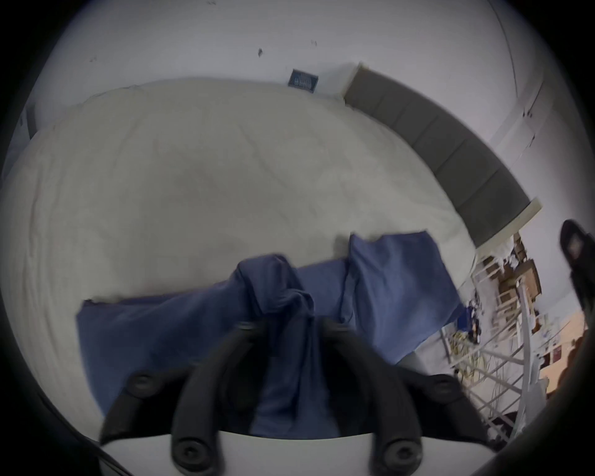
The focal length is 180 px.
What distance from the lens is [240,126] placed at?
0.951 ft

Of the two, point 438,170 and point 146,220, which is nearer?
point 146,220

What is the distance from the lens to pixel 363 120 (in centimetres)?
64.4

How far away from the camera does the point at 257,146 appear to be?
268mm

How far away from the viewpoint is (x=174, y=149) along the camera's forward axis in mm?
203

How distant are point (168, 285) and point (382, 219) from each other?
305mm

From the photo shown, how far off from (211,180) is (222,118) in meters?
0.21

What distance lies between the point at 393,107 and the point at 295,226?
85.3 cm

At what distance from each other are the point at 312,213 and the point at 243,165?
0.12 meters

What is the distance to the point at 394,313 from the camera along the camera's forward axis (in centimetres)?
16.9

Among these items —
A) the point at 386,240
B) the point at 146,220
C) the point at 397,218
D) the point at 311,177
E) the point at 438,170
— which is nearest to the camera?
the point at 146,220

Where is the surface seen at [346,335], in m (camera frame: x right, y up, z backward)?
(0.024, -0.048, -0.077)

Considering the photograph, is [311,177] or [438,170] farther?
[438,170]

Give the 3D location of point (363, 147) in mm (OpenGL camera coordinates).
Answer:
(179, 251, -423)

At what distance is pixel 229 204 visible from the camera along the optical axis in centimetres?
18.9

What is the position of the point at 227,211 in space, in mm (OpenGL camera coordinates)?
(-77, 31, -184)

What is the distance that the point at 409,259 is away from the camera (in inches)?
8.12

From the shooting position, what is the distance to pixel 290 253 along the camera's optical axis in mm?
185

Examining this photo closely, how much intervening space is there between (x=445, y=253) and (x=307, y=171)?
14.02 inches

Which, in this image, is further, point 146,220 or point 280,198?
point 280,198

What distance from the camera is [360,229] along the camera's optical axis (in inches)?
9.60

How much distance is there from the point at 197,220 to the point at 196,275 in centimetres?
6.0

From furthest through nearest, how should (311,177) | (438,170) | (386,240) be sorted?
(438,170), (311,177), (386,240)
